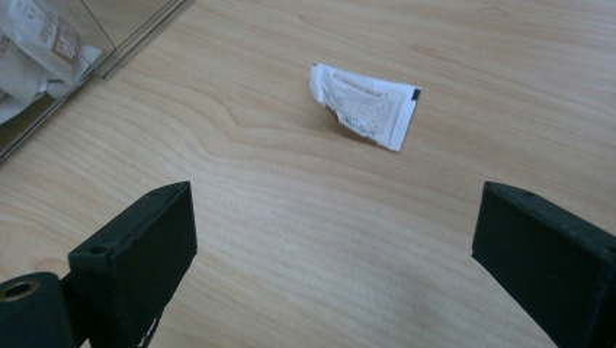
**How wide is the white printed sachet seen at (372, 103) from the gripper's point of view?**
5.9 cm

**The white printed sachet seen at (372, 103) — depth?**
18.4 cm

